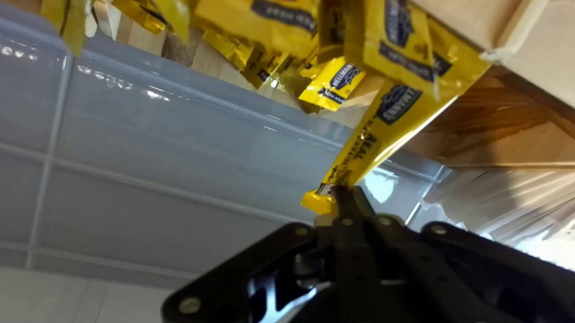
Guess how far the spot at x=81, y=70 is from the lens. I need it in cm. Roughly 27.1 centimetres from the viewpoint.
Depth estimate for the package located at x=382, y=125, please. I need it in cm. 13.5 centimetres, roughly.
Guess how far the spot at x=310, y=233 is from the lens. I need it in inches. The depth is 4.6 inches.
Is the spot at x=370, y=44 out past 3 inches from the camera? Yes.
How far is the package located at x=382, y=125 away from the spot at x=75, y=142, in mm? Estimated: 278 millimetres.
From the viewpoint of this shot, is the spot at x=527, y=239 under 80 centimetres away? Yes.
